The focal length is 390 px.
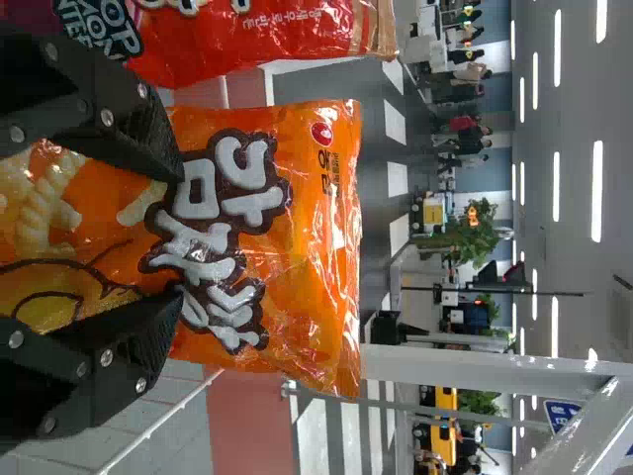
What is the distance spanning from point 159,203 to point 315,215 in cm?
6.9

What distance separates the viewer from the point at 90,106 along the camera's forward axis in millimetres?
111

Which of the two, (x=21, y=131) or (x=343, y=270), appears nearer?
(x=21, y=131)

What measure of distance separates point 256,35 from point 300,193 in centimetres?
7.7

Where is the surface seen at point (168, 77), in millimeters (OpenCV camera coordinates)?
(-77, -80, 197)

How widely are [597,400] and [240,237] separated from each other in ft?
0.545

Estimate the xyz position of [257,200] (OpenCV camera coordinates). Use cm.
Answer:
(-2.9, -1.6, 17.6)

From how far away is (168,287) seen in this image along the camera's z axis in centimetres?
16.2

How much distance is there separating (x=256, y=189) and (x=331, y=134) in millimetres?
52

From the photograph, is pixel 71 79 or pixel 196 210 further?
pixel 196 210

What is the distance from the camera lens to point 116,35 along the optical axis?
0.179 m

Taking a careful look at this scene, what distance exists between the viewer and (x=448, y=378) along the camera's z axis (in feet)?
0.648

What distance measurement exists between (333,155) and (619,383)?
16.4cm

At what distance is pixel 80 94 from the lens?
108 mm

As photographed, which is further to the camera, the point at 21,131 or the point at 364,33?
the point at 364,33

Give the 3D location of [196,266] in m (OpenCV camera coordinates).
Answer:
(-0.052, 0.013, 0.163)

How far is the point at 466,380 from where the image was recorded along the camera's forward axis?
0.638ft

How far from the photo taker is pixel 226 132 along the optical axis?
0.599 ft

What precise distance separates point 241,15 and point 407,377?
197 mm

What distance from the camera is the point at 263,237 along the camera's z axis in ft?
0.574

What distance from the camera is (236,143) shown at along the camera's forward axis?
18.1 cm

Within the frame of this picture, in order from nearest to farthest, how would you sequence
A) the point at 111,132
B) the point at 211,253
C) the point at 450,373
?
the point at 111,132 → the point at 211,253 → the point at 450,373

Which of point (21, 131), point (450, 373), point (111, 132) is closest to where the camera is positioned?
point (21, 131)
